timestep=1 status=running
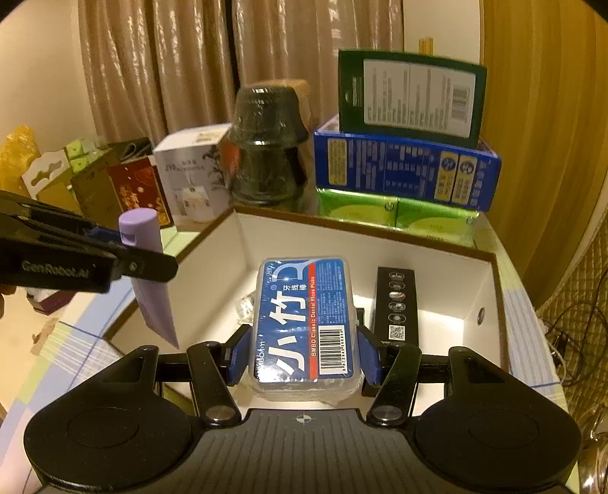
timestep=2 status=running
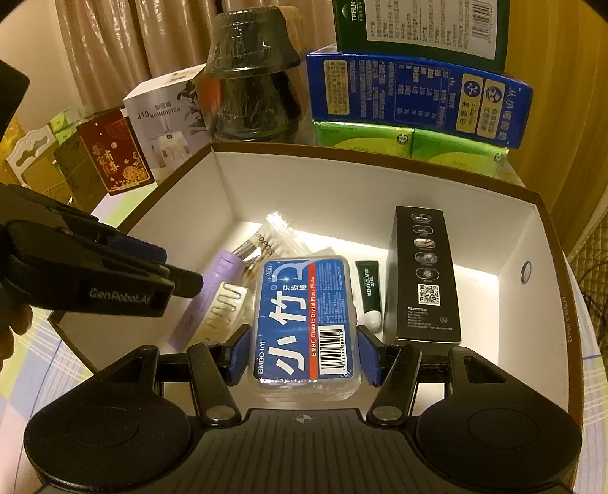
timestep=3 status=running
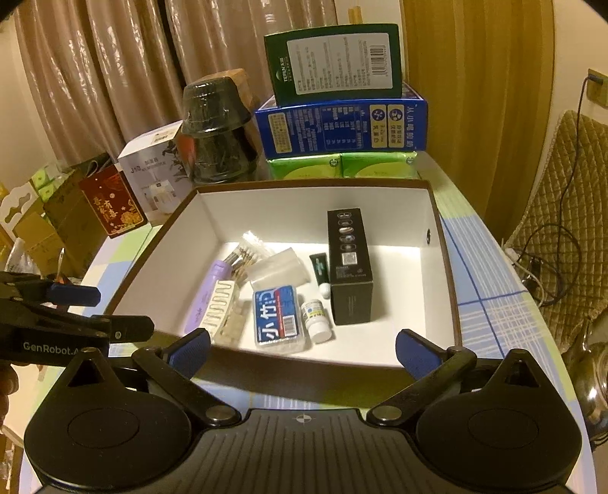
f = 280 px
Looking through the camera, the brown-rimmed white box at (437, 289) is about 26.7 cm away.
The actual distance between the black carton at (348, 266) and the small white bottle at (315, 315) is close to 7.1 cm.
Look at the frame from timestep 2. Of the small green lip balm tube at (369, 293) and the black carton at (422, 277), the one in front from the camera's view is the black carton.
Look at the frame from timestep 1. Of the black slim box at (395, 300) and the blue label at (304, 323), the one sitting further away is the black slim box.
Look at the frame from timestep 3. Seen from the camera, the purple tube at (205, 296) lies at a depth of 35.9 cm.
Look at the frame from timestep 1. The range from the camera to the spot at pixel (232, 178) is 46.2 cm.
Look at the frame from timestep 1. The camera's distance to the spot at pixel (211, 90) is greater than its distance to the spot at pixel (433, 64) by 92.9 cm.
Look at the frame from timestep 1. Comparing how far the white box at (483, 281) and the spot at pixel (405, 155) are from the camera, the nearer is the white box at (483, 281).
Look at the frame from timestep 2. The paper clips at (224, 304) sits 22.9 cm from the camera.
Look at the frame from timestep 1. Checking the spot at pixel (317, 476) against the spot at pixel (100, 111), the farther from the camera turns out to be the spot at pixel (100, 111).
